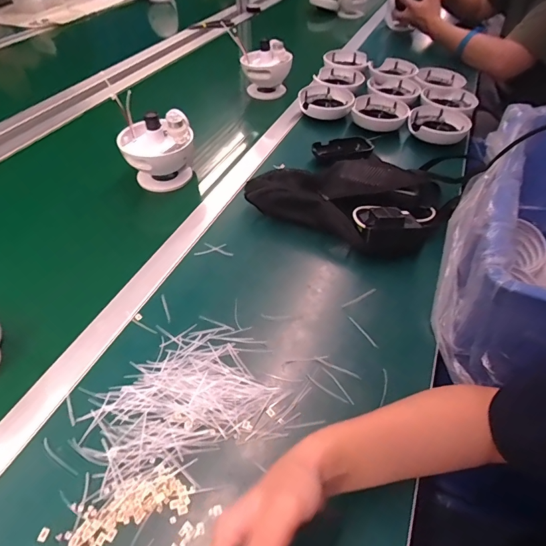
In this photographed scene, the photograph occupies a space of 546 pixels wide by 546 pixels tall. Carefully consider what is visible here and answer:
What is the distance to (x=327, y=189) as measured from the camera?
58.0 cm

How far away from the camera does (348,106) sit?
78.3 centimetres

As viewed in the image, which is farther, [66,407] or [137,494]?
[66,407]

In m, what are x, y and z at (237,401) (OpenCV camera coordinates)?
(-0.037, 0.132, 0.392)

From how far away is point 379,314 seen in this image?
1.544ft

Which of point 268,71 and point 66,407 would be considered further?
point 268,71

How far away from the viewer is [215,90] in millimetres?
998

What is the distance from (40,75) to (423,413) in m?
2.074

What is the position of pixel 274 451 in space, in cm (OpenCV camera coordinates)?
(0.2, 16.7, 35.8)

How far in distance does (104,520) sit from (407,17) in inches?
58.64

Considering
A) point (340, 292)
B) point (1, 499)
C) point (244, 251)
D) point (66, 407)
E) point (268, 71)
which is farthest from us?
point (268, 71)

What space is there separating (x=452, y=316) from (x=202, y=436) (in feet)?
1.035

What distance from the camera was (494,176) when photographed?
48.5 centimetres

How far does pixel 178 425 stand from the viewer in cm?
37.2

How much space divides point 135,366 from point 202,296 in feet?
0.387

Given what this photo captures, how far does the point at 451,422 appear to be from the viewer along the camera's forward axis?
321mm

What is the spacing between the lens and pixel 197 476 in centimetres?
34.4

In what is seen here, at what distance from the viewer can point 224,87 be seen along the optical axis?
98.4cm

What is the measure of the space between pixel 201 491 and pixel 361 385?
0.617ft

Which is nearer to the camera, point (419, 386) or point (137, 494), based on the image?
point (137, 494)

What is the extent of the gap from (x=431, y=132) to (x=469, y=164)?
0.139 m

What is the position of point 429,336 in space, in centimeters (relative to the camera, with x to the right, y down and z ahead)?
(18.9, 7.6, 46.1)

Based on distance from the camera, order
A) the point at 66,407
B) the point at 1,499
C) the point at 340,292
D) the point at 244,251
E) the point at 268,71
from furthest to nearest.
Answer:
the point at 268,71 → the point at 244,251 → the point at 340,292 → the point at 66,407 → the point at 1,499
